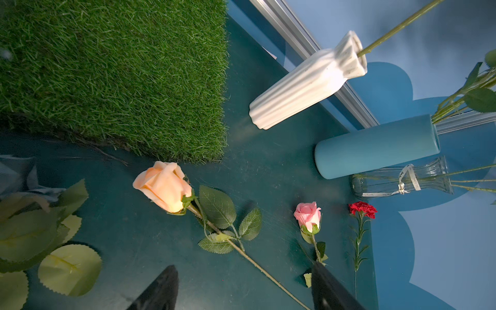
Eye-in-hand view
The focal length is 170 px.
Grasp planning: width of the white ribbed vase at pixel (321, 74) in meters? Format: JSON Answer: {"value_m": 0.054}
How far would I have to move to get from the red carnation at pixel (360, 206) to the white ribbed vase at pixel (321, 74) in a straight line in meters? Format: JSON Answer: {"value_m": 0.418}
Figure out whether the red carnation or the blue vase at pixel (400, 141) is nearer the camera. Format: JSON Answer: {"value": "blue vase"}
